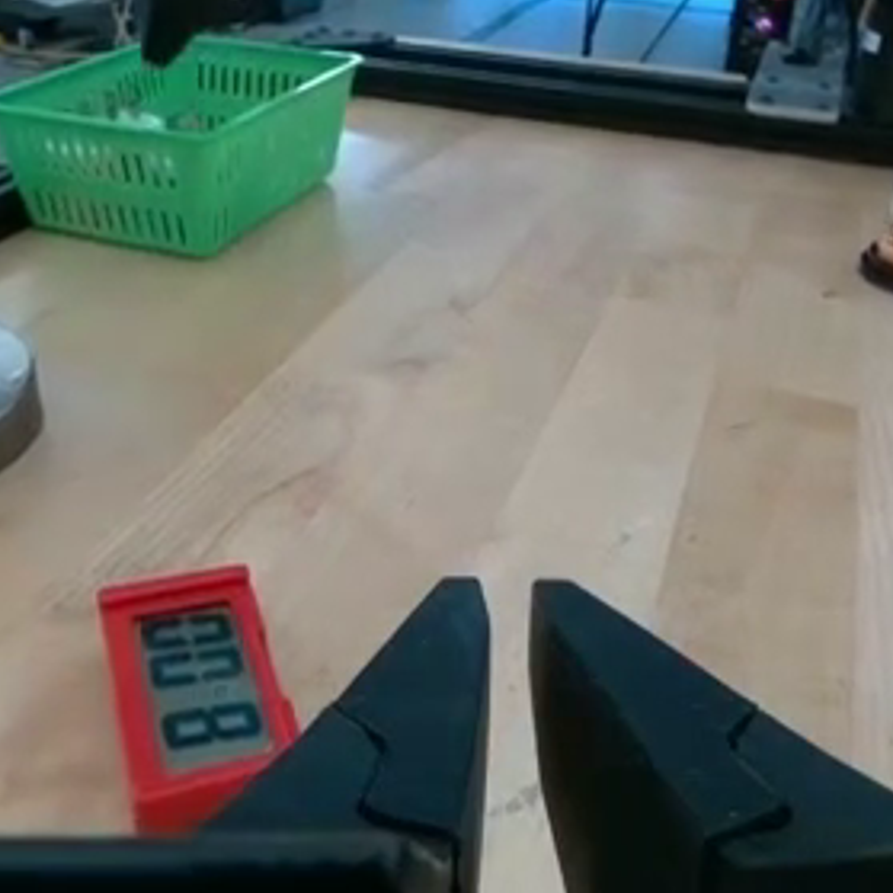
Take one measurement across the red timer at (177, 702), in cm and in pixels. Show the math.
True span ≈ 3.2 cm
Opposite edges: (117, 713), (278, 686)
Span in the image = √((278 − 117)² + (713 − 686)²) = 163 px
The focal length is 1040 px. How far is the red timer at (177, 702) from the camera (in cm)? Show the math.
Depth = focal length × true span / span in the image = 1040 × 3.2 / 163 = 20.4 cm
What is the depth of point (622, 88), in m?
0.631
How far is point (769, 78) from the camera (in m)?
0.620
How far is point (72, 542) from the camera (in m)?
0.272
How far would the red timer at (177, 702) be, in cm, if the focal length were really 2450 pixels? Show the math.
Depth = focal length × true span / span in the image = 2450 × 3.2 / 163 = 48.1 cm
